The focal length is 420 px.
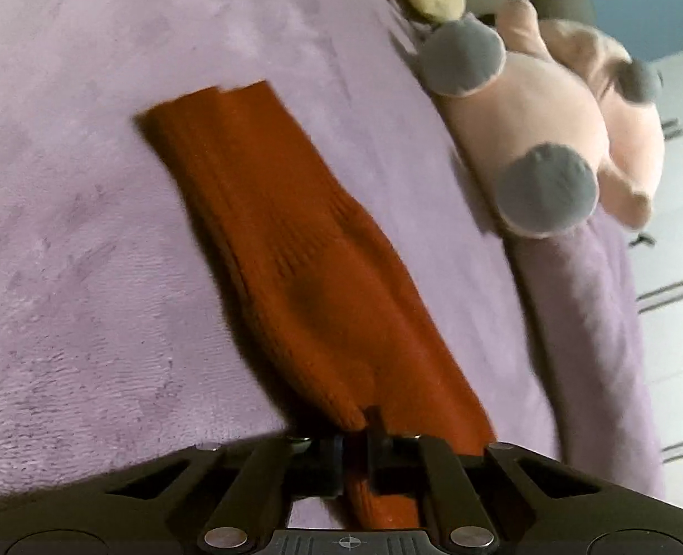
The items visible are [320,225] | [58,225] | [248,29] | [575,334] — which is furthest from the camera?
[575,334]

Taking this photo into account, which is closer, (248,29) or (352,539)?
(352,539)

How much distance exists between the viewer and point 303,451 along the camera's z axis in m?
0.100

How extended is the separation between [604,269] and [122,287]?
0.557 metres

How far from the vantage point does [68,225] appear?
8.4 centimetres

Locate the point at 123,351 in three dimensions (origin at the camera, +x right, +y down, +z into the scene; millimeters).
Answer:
(-51, 16, 86)

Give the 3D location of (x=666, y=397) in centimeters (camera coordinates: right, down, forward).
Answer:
(161.6, 55.1, 153.9)

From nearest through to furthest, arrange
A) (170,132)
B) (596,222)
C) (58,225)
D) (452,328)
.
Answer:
1. (58,225)
2. (170,132)
3. (452,328)
4. (596,222)

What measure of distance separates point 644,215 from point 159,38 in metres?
0.516

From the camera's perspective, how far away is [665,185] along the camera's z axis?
5.282 feet

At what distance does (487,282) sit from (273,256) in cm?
28.9

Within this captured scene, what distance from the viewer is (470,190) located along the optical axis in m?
0.435

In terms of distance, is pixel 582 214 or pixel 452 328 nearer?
pixel 452 328

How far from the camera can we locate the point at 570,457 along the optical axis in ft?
1.243

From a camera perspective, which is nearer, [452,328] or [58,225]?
[58,225]

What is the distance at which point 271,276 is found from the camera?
0.422ft

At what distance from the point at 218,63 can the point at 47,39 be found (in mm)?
77

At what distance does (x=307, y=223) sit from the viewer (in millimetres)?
147

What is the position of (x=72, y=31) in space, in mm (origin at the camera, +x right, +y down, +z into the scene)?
(-87, -83, 96)

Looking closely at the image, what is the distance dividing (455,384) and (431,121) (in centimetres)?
30.9

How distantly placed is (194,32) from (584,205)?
374 millimetres

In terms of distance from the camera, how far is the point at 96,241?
90 mm

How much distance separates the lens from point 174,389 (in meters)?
0.093
